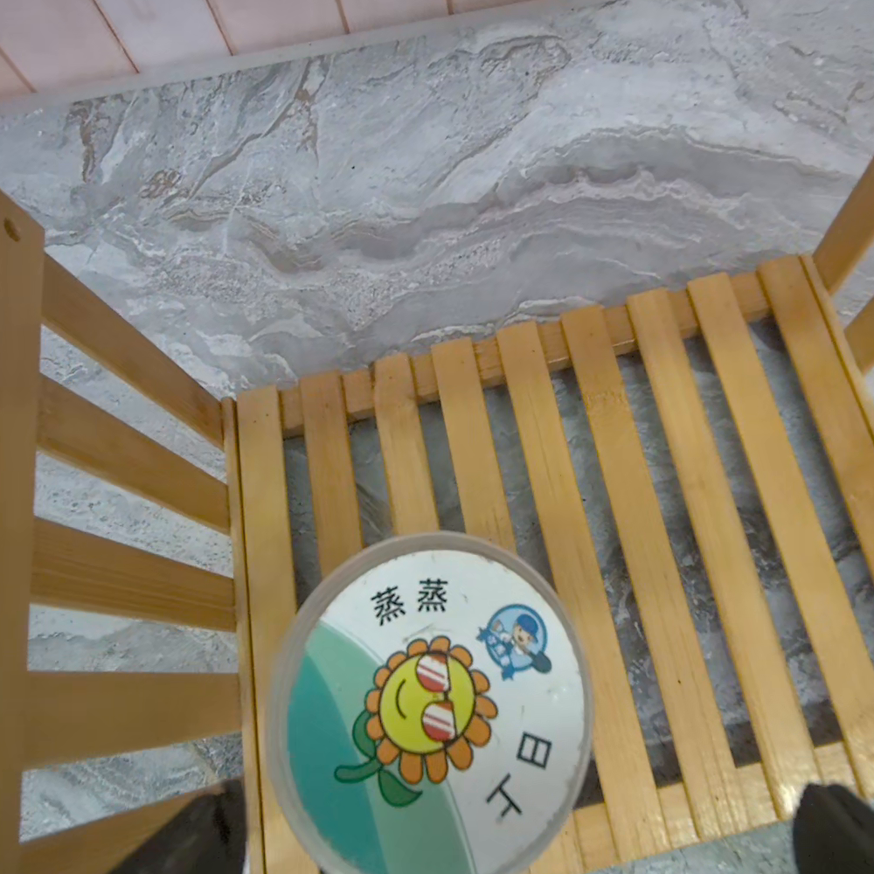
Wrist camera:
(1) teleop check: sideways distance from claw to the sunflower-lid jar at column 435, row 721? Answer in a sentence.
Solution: The left/right gap between the gripper fingers and the sunflower-lid jar at column 435, row 721 measures 21 millimetres left.
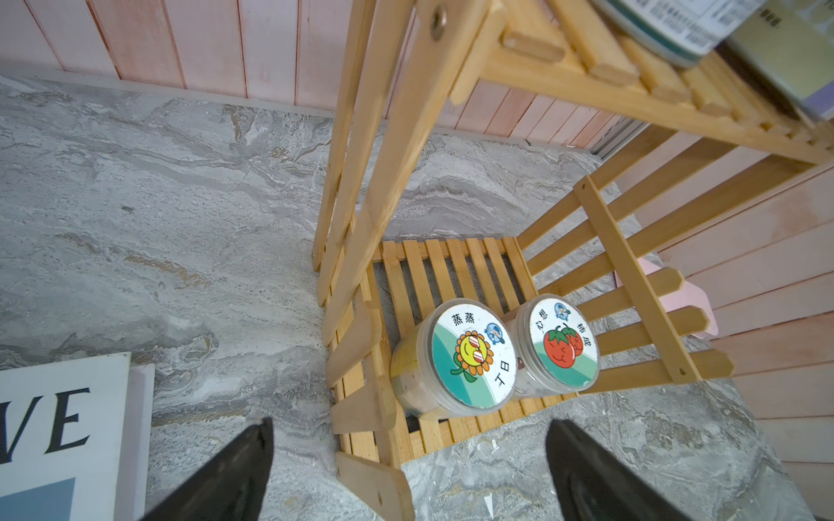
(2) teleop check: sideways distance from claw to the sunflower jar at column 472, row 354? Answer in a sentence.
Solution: The left/right gap between the gripper fingers and the sunflower jar at column 472, row 354 measures 48 millimetres right.
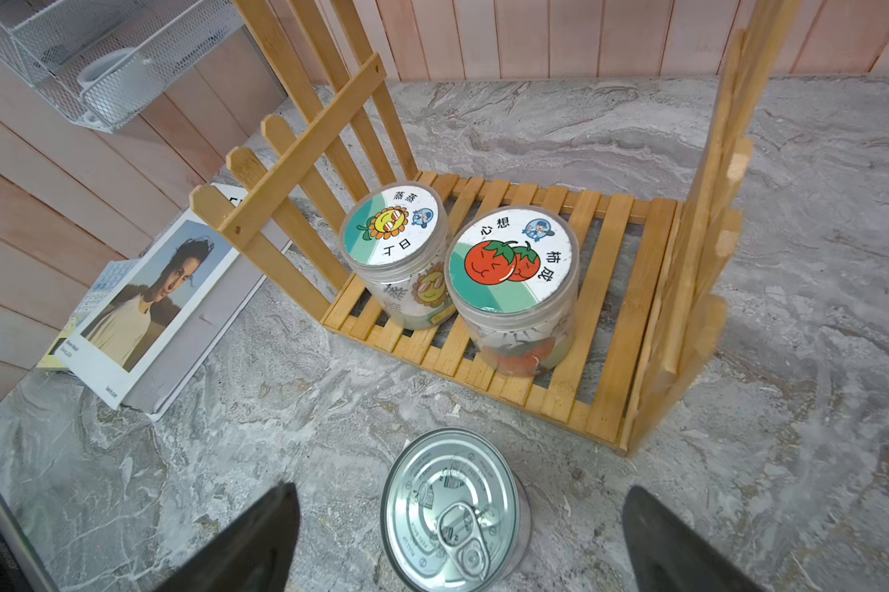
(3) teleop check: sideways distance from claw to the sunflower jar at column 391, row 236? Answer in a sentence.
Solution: The left/right gap between the gripper fingers and the sunflower jar at column 391, row 236 measures 51 millimetres left.
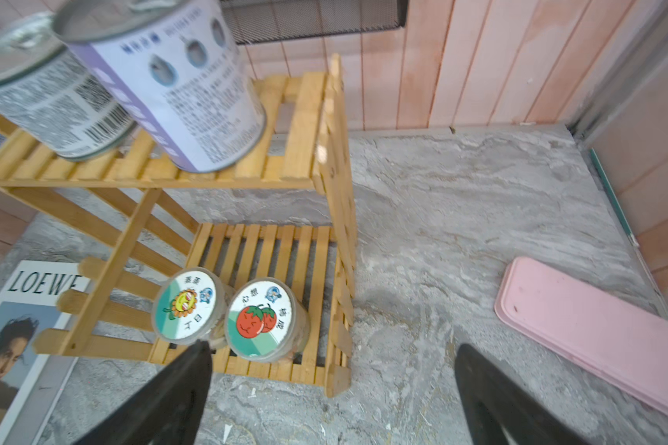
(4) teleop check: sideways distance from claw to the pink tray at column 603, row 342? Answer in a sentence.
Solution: The left/right gap between the gripper fingers and the pink tray at column 603, row 342 measures 319 millimetres right.
